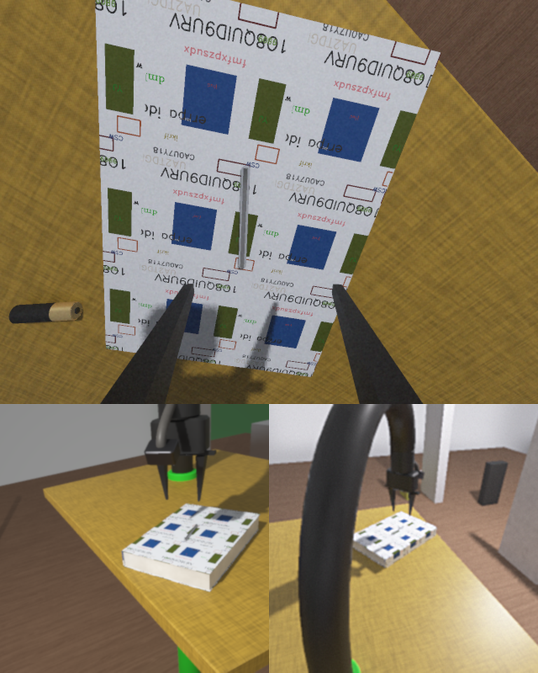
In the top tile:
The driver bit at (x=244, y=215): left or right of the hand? Left.
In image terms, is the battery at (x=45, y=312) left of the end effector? Yep.
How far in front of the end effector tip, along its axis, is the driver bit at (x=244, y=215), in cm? 6.0 cm.
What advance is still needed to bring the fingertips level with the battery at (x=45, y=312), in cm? 8.2 cm.
